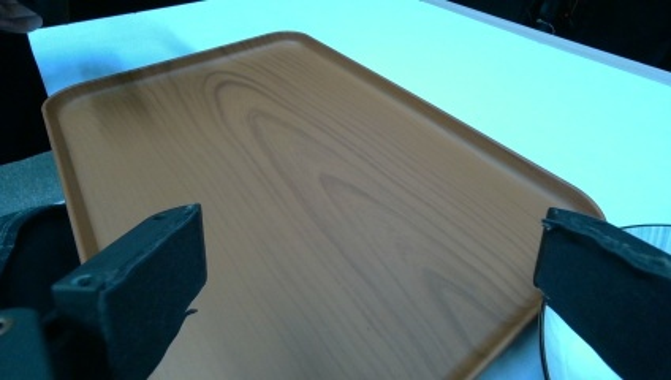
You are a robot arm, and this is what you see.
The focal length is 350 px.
Could you figure out which of pixel (410,241) and pixel (290,358) is farther away?
a: pixel (410,241) b: pixel (290,358)
Answer: a
how far between pixel (290,358) and pixel (399,208)
a: 11.2 centimetres b: 15.9 centimetres
Answer: a
For this image, determine the depth of pixel (360,339).
a: 10.7 centimetres b: 16.4 centimetres c: 25.1 centimetres d: 38.5 centimetres
Answer: b
Pixel (636,75) is how far from the camera?
a: 35.7 centimetres b: 131.4 centimetres c: 68.4 centimetres d: 252.1 centimetres
Answer: a
